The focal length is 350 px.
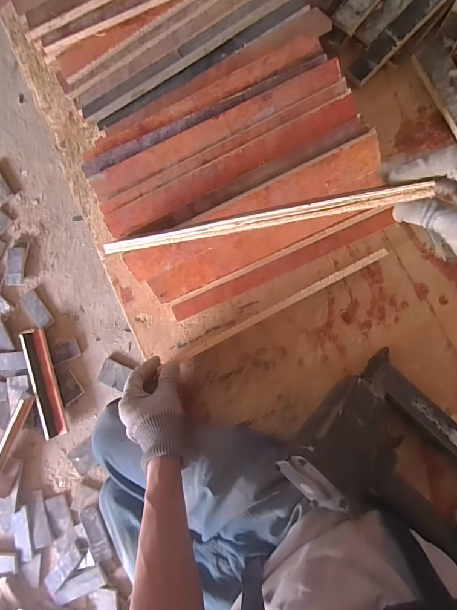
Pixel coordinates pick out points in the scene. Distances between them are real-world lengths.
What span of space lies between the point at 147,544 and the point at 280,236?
0.41 metres

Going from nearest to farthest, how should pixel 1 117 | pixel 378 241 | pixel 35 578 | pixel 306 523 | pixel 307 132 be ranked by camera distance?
1. pixel 306 523
2. pixel 307 132
3. pixel 378 241
4. pixel 35 578
5. pixel 1 117

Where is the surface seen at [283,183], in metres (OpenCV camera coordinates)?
(0.074, -0.163, 0.469)

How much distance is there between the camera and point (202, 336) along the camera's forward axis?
1.910ft

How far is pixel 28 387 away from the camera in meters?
1.27

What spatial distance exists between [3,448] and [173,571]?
1173 mm

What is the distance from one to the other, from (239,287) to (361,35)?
426mm

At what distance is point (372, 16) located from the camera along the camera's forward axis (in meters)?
0.53

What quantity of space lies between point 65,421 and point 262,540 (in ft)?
3.44

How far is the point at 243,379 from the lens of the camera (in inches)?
22.36

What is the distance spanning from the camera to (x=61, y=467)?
4.198 feet

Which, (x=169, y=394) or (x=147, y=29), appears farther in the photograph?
(x=147, y=29)

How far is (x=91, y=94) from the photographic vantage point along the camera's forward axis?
595 millimetres

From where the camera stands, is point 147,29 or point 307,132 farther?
point 147,29

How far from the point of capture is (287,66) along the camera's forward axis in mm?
484

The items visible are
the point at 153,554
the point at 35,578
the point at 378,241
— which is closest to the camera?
the point at 153,554

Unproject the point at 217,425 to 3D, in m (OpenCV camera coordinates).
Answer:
(-0.017, 0.193, 0.561)

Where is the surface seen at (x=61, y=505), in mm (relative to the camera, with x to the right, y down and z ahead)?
(-600, 722, 1266)

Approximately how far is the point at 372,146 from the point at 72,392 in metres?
1.23

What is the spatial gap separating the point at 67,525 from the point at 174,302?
1.16 metres

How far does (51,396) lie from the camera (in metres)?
1.25

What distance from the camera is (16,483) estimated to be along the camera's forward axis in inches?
50.10
